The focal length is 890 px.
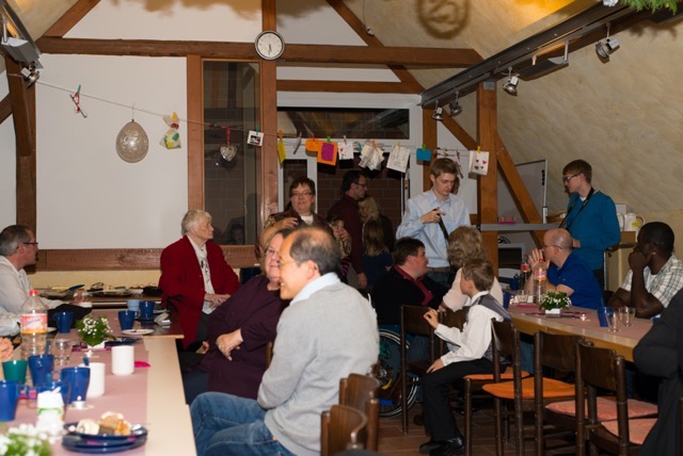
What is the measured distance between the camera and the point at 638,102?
23.1 feet

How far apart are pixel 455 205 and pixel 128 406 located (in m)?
4.47

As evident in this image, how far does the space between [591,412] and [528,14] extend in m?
4.50

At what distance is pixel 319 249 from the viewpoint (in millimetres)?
2986

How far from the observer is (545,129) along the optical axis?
8.73 metres

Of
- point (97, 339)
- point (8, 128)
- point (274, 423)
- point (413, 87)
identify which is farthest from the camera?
point (413, 87)

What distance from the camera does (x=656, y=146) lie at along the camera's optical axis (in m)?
7.27

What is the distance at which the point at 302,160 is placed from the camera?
10.6m

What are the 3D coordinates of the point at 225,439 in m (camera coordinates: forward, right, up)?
(3.15, -0.41, -0.75)

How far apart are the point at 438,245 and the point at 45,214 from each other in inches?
139

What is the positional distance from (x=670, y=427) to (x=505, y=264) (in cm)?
739

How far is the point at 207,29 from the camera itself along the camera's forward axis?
8.18 metres

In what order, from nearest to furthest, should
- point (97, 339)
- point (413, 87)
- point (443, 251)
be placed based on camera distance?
1. point (97, 339)
2. point (443, 251)
3. point (413, 87)

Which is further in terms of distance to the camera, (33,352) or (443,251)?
(443,251)

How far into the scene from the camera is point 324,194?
1162 cm

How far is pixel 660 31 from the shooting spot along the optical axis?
6.12 metres

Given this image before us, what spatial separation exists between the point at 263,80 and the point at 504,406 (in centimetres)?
429

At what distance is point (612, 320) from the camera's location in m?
4.42

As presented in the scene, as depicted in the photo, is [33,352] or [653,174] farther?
[653,174]

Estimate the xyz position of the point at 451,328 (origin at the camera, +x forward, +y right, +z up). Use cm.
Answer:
(503, 62, -57)

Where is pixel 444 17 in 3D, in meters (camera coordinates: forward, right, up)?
(8.66, 1.00, 2.05)

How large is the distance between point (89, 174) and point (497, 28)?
12.7ft

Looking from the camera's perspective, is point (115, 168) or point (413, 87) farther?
point (413, 87)
